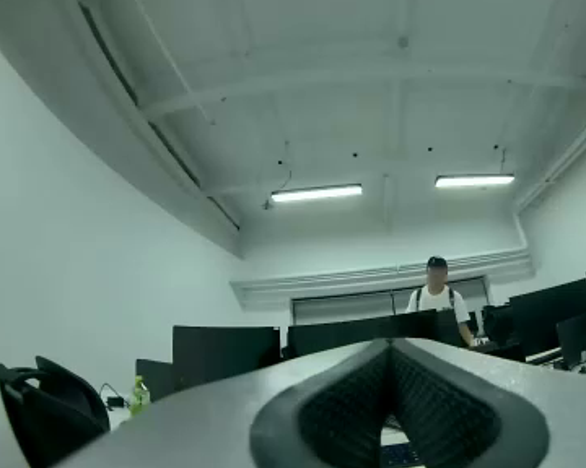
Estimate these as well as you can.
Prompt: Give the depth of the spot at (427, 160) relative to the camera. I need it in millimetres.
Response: 3094 millimetres

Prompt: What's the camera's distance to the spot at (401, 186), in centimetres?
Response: 367.6 centimetres

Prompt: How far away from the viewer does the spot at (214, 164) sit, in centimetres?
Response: 379.0 centimetres

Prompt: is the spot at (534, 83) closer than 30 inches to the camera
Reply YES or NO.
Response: NO

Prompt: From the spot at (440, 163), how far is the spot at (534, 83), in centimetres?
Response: 169.0 centimetres

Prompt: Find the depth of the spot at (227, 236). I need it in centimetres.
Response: 463.8 centimetres

